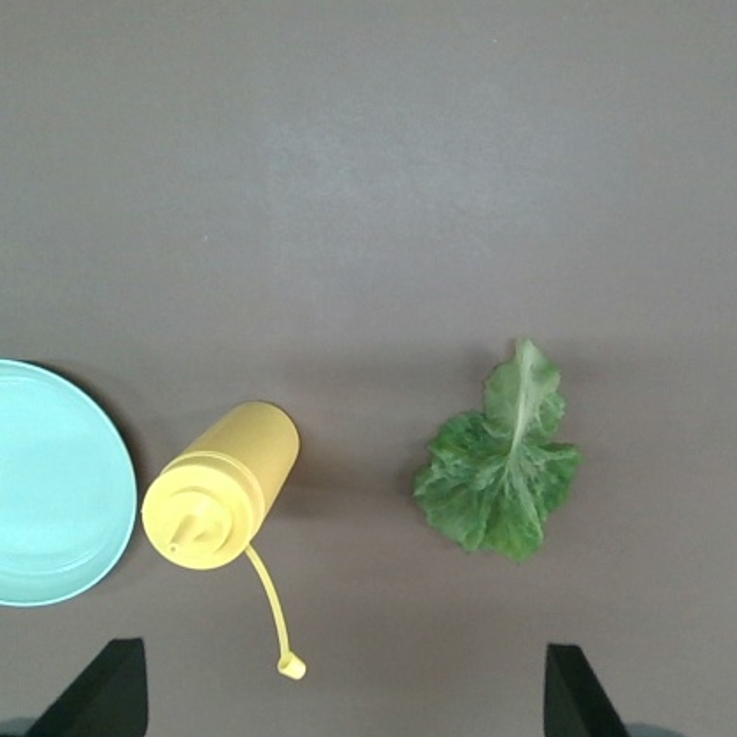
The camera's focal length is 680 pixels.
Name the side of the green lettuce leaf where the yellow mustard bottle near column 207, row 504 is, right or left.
Left

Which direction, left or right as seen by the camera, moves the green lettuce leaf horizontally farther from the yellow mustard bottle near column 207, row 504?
Right

